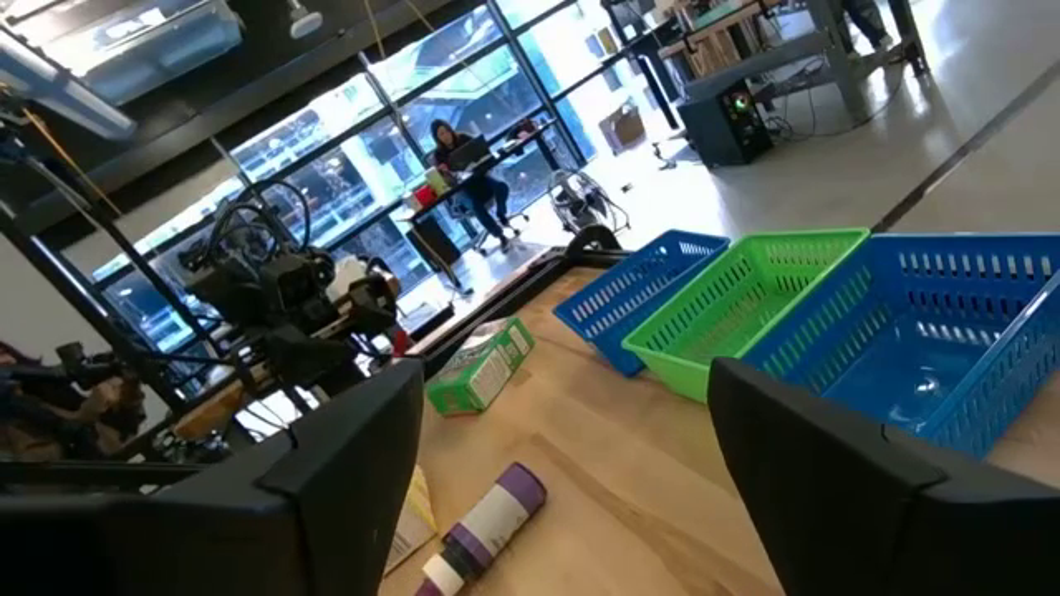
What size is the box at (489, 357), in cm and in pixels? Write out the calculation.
Actual size ≈ 13.5 cm
Edges: (442, 413), (520, 323)
Apparent size = √((520 - 442)² + (413 - 323)²) = 119 px
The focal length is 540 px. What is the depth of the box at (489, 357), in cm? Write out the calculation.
Distance from the camera = focal length × actual size / apparent size = 540 × 13.5 / 119 = 61.3 cm
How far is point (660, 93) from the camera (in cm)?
429.5
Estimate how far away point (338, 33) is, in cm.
375.6
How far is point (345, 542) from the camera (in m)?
0.07
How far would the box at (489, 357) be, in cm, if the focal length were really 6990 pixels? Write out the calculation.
Distance from the camera = focal length × actual size / apparent size = 6990 × 13.5 / 119 = 793.0 cm
